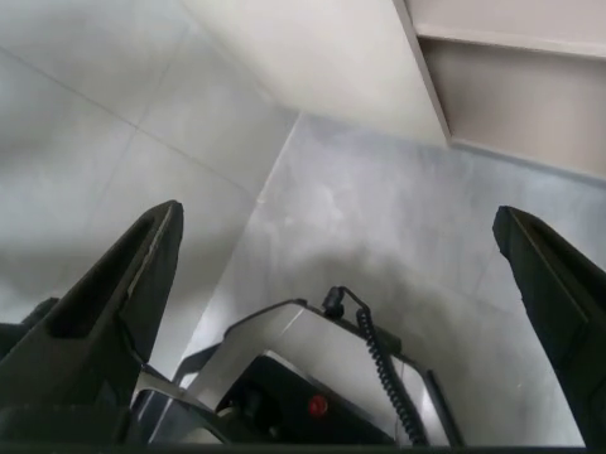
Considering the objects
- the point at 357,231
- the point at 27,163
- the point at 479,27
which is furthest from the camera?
the point at 357,231

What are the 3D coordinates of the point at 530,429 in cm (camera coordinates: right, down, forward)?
(38.5, 34.3, 68.8)

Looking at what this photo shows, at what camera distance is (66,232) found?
0.74 metres

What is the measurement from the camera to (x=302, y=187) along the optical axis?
3.268 feet

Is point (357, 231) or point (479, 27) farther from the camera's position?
point (357, 231)

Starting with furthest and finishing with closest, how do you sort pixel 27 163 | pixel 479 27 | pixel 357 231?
pixel 357 231 > pixel 27 163 > pixel 479 27

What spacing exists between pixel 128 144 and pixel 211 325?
519mm

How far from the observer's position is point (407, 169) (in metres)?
0.89

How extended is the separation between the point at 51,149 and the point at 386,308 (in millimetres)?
662

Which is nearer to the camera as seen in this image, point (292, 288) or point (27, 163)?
point (27, 163)

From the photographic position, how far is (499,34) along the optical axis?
41.0cm

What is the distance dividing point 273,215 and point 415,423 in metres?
0.58

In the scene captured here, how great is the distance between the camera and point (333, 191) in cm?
95.6

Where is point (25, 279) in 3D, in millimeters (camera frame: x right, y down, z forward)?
(-484, 92, 731)

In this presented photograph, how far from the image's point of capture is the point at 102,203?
761 millimetres

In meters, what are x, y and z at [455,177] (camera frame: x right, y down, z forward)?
(0.310, -0.101, 0.835)

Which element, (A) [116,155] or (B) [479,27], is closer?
(B) [479,27]

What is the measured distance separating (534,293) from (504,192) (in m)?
0.73

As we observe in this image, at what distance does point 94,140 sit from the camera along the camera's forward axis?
0.69 metres

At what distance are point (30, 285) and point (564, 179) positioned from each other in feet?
3.21

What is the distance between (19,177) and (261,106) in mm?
490

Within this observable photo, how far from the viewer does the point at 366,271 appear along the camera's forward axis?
2.886 ft

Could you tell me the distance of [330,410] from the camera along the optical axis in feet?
2.21
